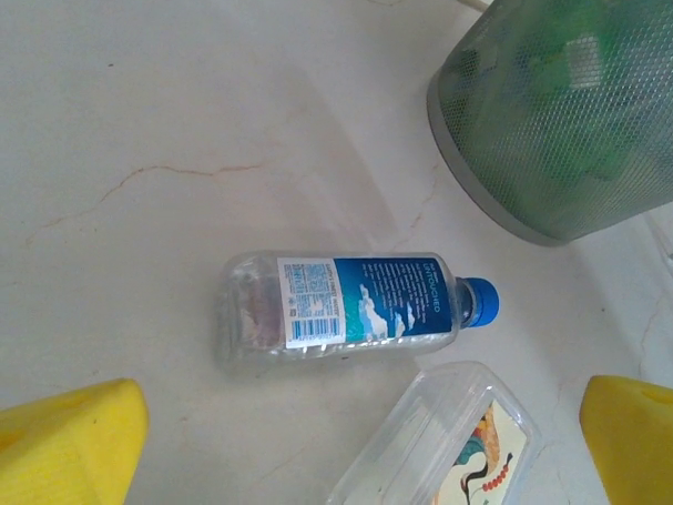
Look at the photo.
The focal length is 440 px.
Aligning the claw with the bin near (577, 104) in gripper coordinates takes 139 millimeters to the right and 29 millimeters up.
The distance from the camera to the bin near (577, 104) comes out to 278 millimeters.
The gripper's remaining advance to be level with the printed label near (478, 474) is 55 millimeters.
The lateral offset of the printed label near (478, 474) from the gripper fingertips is 51 millimeters to the right.
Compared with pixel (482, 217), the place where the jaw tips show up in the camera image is lower.
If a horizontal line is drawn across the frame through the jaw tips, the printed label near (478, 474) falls below it.
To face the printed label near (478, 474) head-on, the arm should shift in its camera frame down.
